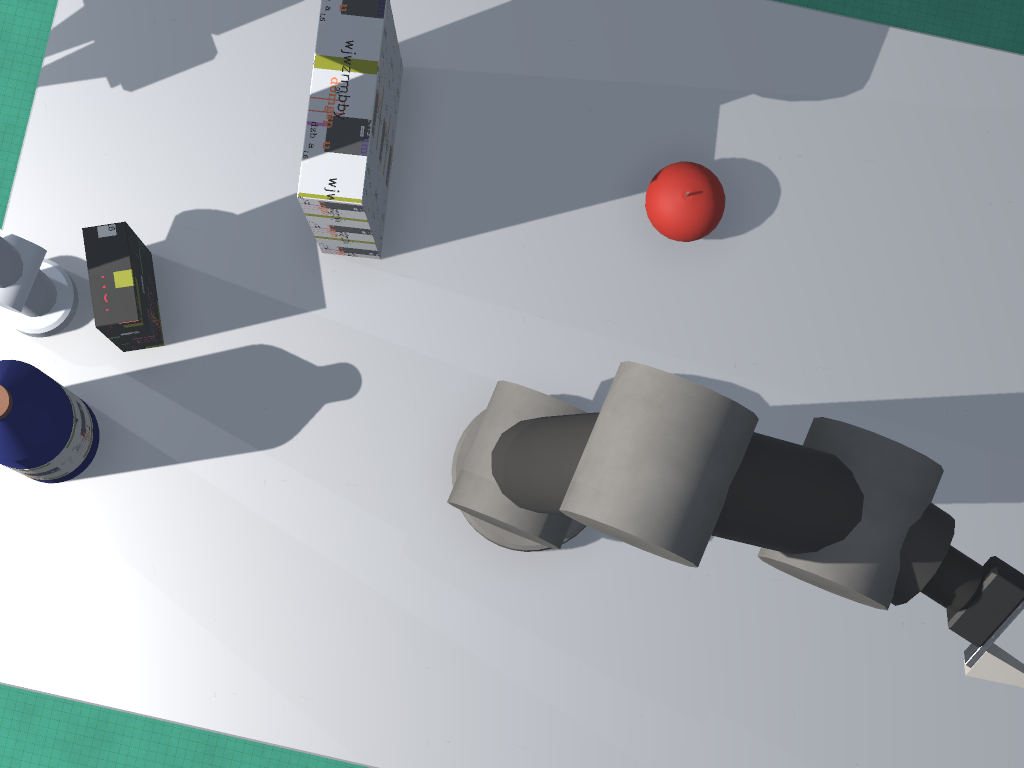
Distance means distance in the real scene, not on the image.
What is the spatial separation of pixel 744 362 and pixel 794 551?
20.73 inches

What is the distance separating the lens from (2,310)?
2692mm

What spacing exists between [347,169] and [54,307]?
0.398m

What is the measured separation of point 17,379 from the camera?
2.451 metres

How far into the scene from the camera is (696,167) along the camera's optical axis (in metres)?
2.679

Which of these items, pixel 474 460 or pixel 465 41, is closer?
pixel 474 460

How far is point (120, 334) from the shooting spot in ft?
8.559

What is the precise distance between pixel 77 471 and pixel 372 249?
0.343m

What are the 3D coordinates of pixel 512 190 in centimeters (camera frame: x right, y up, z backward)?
(0.0, 18.3, -273.5)

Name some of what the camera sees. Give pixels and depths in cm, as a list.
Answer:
- box (122, 287): 254.9 cm

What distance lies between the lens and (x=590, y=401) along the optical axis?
106.77 inches

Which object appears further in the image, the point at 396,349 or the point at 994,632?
the point at 396,349

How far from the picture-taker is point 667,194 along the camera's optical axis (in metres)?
2.667

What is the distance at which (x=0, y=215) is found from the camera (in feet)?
12.015

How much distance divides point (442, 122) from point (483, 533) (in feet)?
1.296

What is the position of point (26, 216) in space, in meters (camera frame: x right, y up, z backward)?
(-0.459, 0.158, -2.736)

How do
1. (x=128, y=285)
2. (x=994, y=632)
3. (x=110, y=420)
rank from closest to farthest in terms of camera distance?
(x=994, y=632) < (x=128, y=285) < (x=110, y=420)

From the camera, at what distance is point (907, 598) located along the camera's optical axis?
7.389 feet
